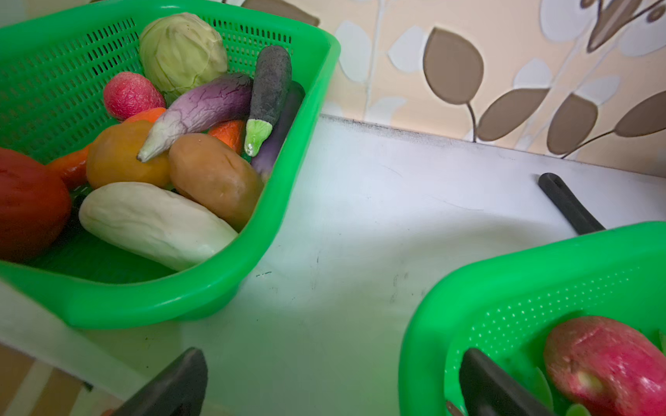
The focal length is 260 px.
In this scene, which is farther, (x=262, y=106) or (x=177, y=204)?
(x=262, y=106)

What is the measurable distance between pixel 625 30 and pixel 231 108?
492 mm

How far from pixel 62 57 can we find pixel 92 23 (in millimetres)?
52

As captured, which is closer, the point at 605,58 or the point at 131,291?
the point at 131,291

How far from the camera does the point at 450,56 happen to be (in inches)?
14.42

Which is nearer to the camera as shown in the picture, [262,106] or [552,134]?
[262,106]

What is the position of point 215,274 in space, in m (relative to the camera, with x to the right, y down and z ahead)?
(-0.051, 0.027, 0.112)

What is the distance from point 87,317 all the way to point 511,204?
1.278ft

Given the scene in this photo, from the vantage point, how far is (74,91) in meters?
0.26

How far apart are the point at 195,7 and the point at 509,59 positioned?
425 mm

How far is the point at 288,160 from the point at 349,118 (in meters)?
0.30

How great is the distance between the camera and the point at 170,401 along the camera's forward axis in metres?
0.07

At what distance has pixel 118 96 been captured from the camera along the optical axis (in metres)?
0.27

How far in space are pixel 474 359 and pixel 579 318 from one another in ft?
0.44

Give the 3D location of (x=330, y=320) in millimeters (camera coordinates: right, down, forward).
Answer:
(-2, 81, 198)

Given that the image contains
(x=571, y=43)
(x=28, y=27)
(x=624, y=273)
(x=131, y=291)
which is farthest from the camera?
(x=571, y=43)

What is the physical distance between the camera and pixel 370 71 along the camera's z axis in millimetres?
386

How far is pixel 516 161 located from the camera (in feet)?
1.29

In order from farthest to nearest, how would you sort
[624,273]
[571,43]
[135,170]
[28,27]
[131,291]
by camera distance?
1. [571,43]
2. [28,27]
3. [135,170]
4. [624,273]
5. [131,291]

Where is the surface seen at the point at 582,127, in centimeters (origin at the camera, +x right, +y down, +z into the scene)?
(40.0, -12.0, 41.8)

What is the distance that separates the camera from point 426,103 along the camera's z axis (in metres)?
0.41

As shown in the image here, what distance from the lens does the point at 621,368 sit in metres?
0.13

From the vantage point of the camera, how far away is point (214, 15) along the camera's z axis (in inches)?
13.57
